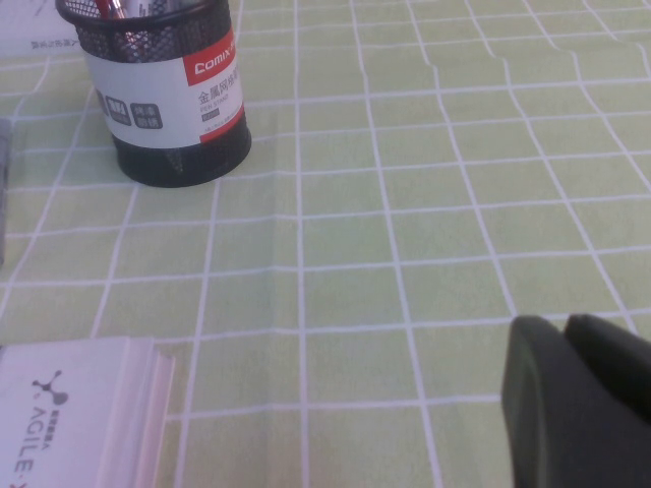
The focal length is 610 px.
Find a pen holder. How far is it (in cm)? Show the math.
Position in the image: (164, 66)
Opposite edges: (97, 97), (238, 73)
Size in pixels = √((238 − 97)² + (97 − 73)²) = 143 px
Physical size ≈ 7.4 cm
Distance = focal length × physical size / size in pixels = 610 × 7.4 / 143 = 31.6 cm
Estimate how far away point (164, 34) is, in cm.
28.8
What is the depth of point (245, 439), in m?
0.24
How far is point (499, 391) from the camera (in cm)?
24.8
